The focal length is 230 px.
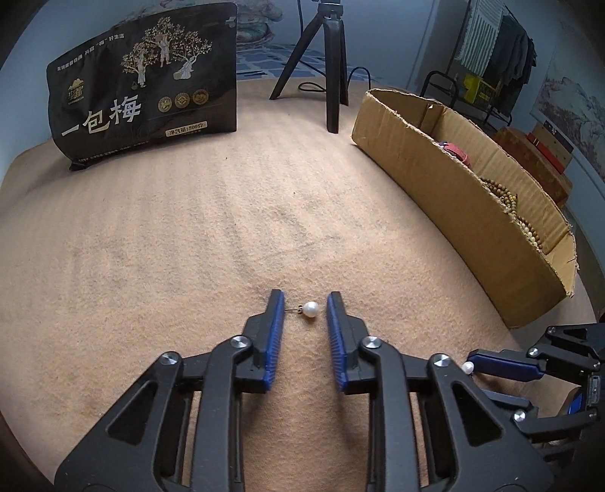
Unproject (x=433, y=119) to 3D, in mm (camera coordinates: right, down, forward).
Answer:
(186, -173, 265)

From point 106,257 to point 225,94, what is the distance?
0.609 feet

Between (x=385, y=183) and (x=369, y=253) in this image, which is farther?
(x=385, y=183)

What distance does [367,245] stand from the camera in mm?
155

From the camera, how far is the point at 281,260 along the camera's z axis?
0.457 ft

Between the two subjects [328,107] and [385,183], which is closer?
[385,183]

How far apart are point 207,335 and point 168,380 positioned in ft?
0.17

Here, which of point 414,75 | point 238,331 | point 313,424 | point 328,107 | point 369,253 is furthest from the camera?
point 414,75

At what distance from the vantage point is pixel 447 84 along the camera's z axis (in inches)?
55.21

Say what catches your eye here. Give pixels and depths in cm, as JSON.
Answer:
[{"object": "black tripod", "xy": [329, 64], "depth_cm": 22.5}, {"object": "black snack bag", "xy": [147, 90], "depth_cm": 16.0}]

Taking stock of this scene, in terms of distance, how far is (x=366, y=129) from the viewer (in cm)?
21.0

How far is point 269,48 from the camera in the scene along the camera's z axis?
31.23 inches

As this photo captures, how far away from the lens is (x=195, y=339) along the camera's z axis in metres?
0.10

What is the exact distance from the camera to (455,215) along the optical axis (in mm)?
151

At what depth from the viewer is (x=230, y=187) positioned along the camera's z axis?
17.3 cm

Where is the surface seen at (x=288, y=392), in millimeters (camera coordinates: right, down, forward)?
(-7, 73, 94)

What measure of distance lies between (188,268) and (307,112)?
0.26 metres

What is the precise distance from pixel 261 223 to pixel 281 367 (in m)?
0.09
